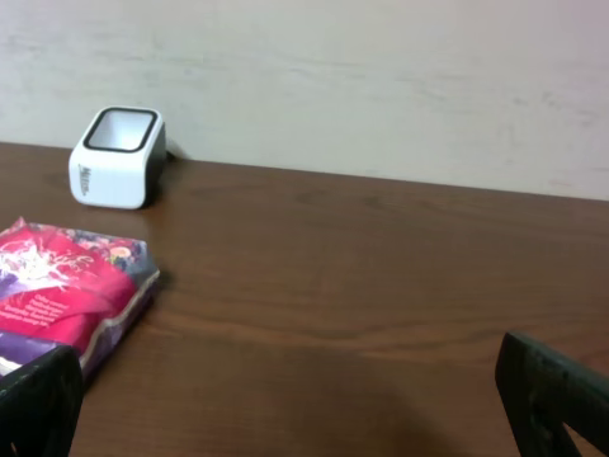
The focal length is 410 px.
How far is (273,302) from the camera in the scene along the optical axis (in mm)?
364

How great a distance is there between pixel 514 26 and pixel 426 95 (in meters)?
0.124

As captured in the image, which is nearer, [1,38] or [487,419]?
[487,419]

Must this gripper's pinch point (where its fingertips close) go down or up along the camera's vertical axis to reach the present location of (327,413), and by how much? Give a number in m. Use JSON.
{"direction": "down", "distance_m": 0.089}

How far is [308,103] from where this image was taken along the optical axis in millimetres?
564

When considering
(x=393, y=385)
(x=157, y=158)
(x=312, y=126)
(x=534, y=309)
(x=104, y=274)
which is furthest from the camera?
(x=312, y=126)

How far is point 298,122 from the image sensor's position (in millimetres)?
578

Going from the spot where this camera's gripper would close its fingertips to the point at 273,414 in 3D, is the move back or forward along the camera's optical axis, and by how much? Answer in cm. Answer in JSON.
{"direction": "forward", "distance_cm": 17.6}

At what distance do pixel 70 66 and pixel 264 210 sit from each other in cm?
34.1

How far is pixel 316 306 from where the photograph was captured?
36.5 centimetres

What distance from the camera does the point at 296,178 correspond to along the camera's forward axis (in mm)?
593

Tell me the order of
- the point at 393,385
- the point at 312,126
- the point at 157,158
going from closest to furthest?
the point at 393,385 < the point at 157,158 < the point at 312,126

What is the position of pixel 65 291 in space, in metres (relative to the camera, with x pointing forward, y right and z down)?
(0.265, -0.160, 0.042)

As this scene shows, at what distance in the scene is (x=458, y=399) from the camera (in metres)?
0.299

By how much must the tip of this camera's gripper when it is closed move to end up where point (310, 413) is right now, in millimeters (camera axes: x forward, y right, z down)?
(181, 9, 89)

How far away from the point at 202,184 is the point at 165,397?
0.330 m

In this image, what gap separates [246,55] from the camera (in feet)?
1.748

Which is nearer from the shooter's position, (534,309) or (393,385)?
(393,385)

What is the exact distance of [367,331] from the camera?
1.134 feet

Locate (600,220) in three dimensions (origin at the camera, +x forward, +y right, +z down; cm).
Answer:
(57.2, 39.7, -1.1)

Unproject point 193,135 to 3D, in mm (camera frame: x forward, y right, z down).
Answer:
(591, -162, -136)

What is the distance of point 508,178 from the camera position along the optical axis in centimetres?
61.1

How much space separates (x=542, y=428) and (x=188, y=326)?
286 millimetres

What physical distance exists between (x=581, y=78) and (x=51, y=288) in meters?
0.632

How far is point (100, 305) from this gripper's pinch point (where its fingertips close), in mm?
217

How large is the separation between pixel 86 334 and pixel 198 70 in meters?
0.403

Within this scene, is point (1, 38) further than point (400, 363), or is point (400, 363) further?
point (1, 38)
